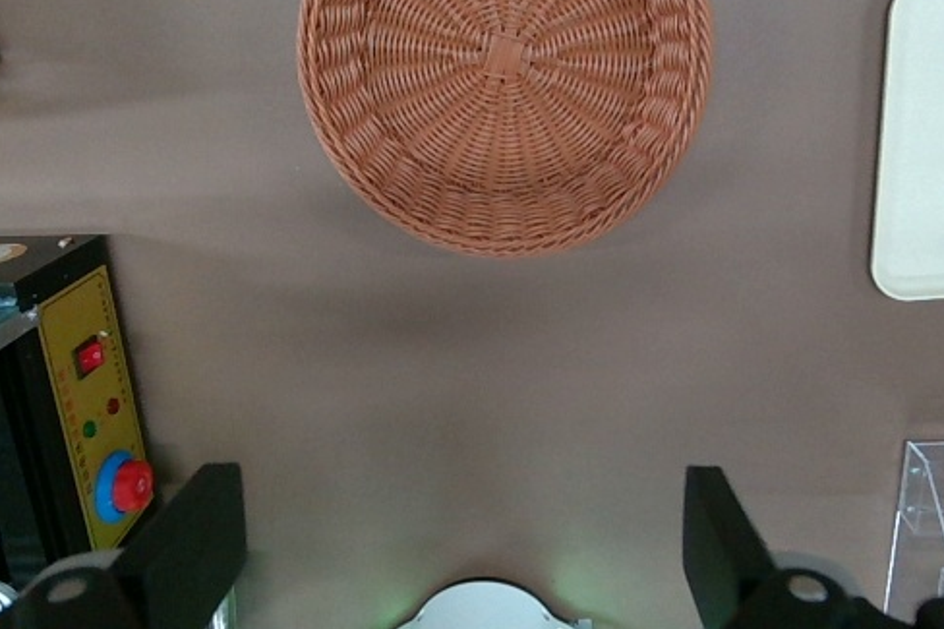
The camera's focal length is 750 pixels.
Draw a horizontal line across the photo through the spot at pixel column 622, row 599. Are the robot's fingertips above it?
yes

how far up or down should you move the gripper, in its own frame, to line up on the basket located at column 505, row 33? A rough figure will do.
up by 0.14 m

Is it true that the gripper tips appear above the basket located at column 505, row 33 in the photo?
no

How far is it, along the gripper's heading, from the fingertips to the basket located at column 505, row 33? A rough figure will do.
0.43 m

